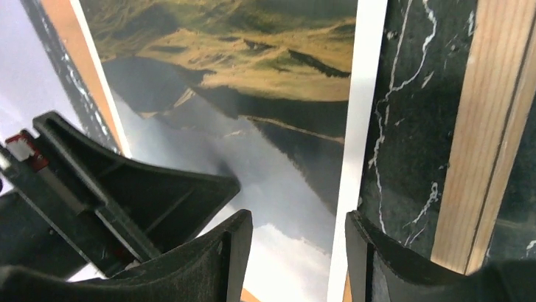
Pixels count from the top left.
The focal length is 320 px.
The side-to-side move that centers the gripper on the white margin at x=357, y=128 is 30 millimetres right.
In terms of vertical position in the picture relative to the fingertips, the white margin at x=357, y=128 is further up.
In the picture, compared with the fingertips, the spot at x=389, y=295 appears lower.
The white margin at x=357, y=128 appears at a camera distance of 154 millimetres.
